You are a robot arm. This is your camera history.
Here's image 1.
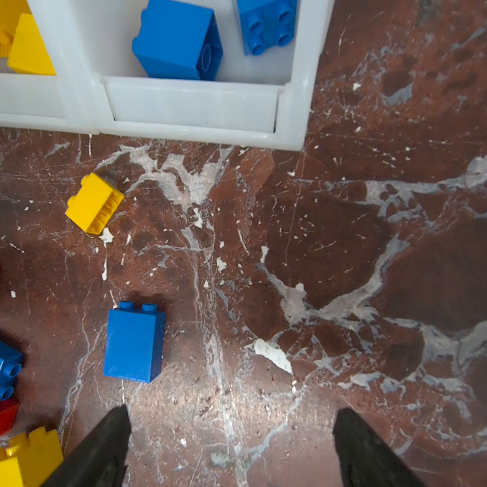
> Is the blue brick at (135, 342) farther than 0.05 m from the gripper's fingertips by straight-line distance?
yes
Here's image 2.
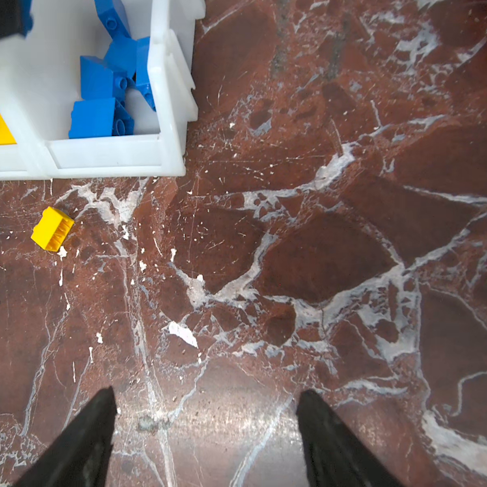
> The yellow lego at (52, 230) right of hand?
no
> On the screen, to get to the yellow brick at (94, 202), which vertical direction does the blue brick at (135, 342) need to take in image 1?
up
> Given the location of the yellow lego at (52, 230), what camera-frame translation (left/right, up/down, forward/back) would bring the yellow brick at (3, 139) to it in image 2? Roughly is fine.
right by 0.05 m, down by 0.08 m, back by 0.00 m
